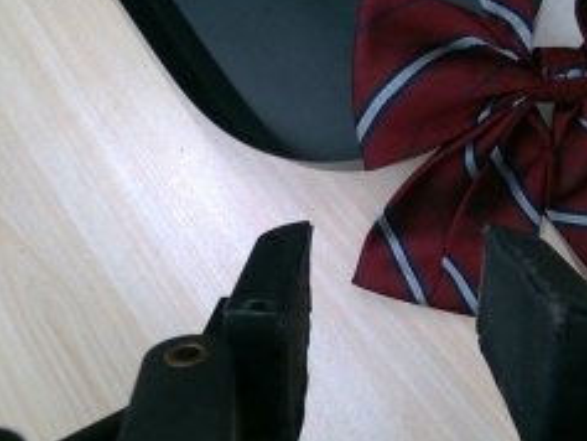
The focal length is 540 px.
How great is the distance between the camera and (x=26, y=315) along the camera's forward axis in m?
0.273

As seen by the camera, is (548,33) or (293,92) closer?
(548,33)

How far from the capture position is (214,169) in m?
0.243

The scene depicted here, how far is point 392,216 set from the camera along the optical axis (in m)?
0.199

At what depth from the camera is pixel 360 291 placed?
22.0cm

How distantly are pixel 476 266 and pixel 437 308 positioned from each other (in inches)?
0.86

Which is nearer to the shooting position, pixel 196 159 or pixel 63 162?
pixel 196 159

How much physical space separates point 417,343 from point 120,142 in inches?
6.39

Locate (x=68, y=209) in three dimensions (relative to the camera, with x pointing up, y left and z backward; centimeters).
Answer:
(0.5, 10.7, -26.7)

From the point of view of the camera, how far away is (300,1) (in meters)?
0.230

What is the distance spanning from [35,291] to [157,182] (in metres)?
0.083

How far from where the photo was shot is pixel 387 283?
8.07 inches

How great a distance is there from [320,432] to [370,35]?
6.17 inches

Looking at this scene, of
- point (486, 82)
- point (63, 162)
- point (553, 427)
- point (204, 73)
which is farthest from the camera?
point (63, 162)

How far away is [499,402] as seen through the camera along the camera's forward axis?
200 mm

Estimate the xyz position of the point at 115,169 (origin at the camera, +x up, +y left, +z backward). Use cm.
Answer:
(2.4, 8.2, -26.0)

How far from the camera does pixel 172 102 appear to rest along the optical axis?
0.251m
